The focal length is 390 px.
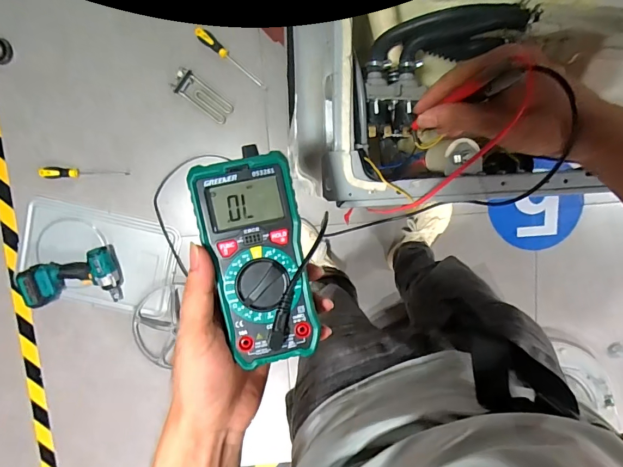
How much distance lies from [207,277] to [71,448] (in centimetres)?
138.1

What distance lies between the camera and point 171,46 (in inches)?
42.77

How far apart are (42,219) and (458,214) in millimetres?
1208

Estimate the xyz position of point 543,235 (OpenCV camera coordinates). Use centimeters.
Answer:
(69.8, 0.6, 118.6)

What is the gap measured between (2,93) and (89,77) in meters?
0.234

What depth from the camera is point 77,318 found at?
119.5 cm

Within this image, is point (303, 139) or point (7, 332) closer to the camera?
point (303, 139)

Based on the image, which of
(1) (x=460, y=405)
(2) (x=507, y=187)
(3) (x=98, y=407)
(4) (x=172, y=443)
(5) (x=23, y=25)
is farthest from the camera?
(3) (x=98, y=407)

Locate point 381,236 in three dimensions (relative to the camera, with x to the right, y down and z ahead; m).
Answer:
(0.213, 0.009, 1.203)

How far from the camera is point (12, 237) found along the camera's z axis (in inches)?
45.10

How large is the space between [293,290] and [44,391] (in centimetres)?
128.8

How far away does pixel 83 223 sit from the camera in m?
1.139

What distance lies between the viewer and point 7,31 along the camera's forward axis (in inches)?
42.39

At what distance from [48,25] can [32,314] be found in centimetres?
81.2

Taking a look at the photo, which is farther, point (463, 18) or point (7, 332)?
point (7, 332)

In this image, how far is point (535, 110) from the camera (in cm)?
26.7

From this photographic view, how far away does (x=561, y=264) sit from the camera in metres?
1.214

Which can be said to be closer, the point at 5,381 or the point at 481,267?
the point at 481,267

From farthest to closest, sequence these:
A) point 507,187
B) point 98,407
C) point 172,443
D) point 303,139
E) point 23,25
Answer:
1. point 98,407
2. point 23,25
3. point 303,139
4. point 507,187
5. point 172,443

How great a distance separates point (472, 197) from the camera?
37.9 centimetres

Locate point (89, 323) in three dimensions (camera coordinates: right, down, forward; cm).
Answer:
(-68.8, 27.7, 121.9)

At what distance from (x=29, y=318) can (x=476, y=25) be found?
1.323m

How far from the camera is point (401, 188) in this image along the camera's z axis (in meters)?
0.366
